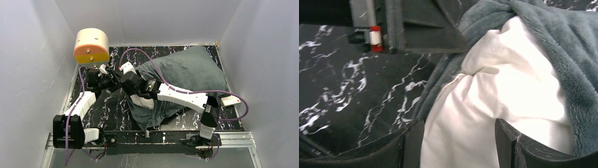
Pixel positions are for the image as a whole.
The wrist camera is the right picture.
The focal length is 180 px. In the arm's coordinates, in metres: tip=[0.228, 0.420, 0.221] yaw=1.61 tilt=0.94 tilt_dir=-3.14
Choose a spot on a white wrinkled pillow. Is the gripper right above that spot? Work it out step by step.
White wrinkled pillow: pixel (486, 103)
Spot straight below the gripper: (458, 121)
Gap right in the picture ≈ 0.023 m
Gap up in the picture ≈ 0.016 m
Picture right, in the arm's axes = (cos(yaw), sin(yaw)) = (cos(1.61), sin(1.61)) = (-0.039, 0.999)
Picture up, in the arm's axes = (-sin(yaw), cos(yaw)) = (-0.999, -0.039)
Move = gap right × picture right + gap up × picture up = 0.023 × (-0.039, 0.999) + 0.016 × (-0.999, -0.039) = (-0.017, 0.022) m
Goal = tip + move = (0.228, 0.420) + (-0.017, 0.022) = (0.211, 0.442) m
Distance to move = √((-0.017)² + 0.022²) = 0.028 m
Lined up (within 0.02 m)? 0.028 ≥ 0.02, so no
